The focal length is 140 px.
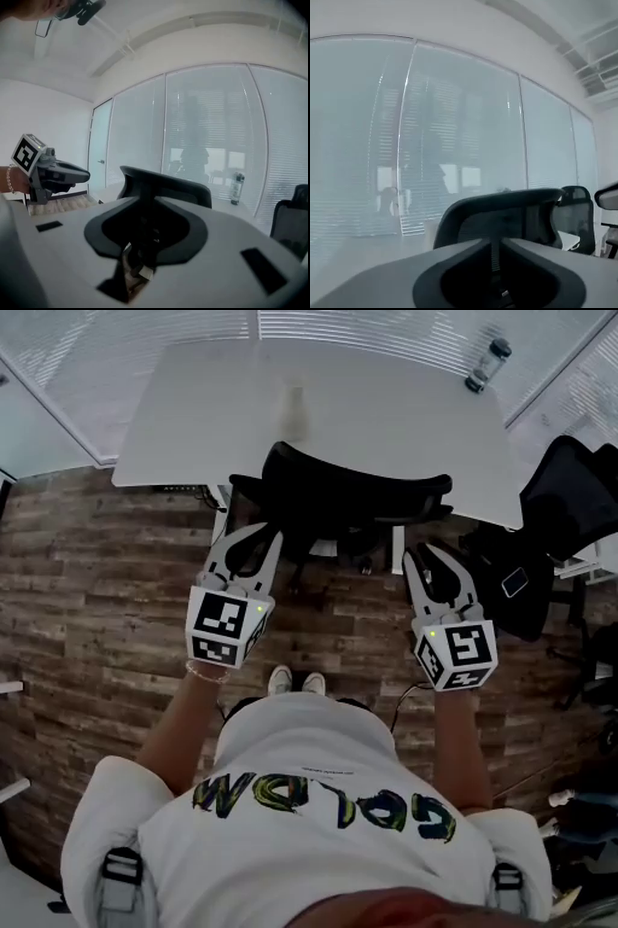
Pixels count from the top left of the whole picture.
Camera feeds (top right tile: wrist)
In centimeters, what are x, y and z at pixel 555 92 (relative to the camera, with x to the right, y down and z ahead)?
(126.7, -95.3, 166.9)

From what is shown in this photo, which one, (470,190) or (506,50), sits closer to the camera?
(470,190)

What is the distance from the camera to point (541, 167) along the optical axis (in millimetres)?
1298

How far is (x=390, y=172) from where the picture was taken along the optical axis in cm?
84.9

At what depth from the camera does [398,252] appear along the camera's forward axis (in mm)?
735

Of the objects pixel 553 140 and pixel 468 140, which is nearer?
pixel 468 140

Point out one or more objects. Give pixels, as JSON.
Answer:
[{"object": "windows", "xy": [389, 146]}]

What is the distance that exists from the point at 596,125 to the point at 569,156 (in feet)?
5.907

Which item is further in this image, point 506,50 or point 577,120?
point 577,120

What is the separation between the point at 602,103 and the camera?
2146 mm

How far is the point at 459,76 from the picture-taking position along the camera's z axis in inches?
45.51

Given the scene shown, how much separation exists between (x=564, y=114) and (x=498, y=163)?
1469 mm

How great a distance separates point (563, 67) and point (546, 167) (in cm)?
216.1

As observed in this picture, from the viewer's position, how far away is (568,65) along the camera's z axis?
6.981ft

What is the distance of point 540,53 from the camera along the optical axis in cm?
173.5

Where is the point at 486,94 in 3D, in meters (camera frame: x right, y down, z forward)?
(0.194, -0.548, 1.219)

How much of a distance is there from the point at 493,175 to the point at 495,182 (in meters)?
0.062

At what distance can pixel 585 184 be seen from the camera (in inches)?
64.72
